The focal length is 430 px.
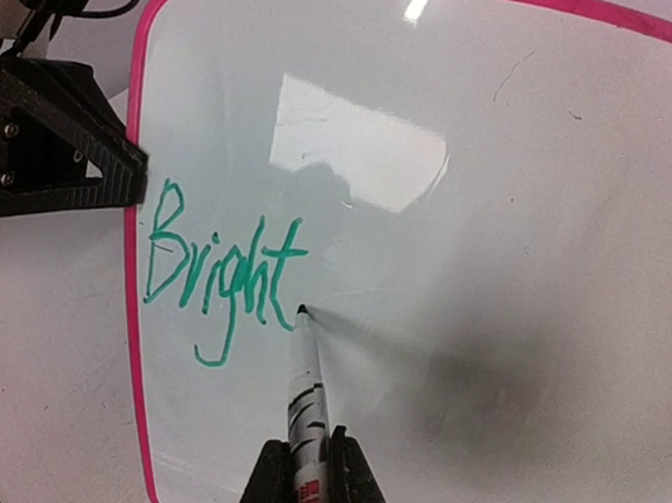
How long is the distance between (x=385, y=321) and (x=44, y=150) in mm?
152

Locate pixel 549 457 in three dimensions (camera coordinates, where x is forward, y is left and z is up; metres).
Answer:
(0.123, -0.072, -0.069)

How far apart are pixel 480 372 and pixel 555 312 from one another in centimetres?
2.9

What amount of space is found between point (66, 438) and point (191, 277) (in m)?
0.233

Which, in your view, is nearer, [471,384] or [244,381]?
[471,384]

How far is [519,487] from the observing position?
5.12 inches

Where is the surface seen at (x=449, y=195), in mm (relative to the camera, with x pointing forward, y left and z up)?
(113, -31, 15)

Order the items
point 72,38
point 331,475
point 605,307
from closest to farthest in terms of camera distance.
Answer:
point 331,475 → point 605,307 → point 72,38

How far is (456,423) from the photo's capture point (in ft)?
0.431

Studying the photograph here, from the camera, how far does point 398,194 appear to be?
4.64 inches

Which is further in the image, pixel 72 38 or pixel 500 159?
pixel 72 38

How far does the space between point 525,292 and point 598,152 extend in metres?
0.043

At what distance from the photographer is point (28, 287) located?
353mm

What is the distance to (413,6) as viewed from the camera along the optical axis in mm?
101

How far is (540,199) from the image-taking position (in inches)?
4.14

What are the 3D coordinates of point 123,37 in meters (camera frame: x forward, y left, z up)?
(0.558, 0.324, 0.332)

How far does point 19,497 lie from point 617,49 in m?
0.417

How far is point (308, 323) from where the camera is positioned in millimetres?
133

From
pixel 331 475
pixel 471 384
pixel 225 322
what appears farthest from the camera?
pixel 225 322

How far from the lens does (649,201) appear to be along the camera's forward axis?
0.095 meters

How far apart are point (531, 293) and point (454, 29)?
2.91 inches

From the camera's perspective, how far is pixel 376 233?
12.3cm

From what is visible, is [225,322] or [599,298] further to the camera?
[225,322]
